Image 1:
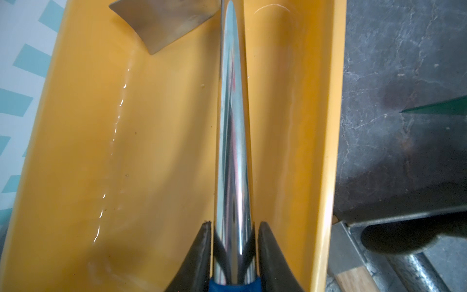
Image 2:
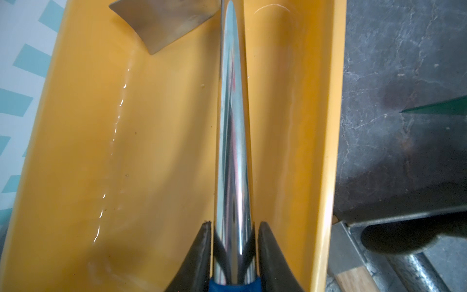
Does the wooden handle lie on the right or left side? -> Right
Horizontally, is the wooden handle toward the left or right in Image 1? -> Right
